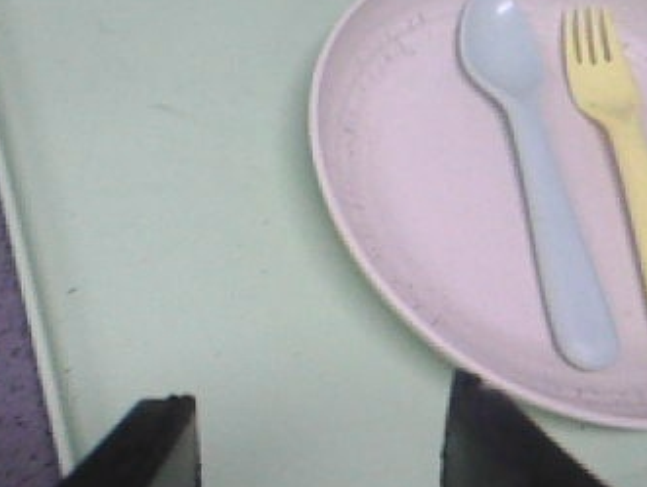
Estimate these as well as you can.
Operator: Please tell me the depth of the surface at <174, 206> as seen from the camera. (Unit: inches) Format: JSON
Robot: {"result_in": 12.4}
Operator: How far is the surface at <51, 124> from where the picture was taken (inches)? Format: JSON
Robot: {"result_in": 12.6}
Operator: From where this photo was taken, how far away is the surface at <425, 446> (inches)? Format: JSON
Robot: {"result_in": 11.6}
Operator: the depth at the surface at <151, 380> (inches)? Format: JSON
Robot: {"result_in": 11.2}
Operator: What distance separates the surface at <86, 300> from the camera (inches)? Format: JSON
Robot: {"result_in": 11.5}
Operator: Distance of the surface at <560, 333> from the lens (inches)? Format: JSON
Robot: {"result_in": 12.4}
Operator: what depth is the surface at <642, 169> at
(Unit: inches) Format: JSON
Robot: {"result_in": 14.2}
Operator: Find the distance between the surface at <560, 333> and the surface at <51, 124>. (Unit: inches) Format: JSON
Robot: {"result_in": 7.2}
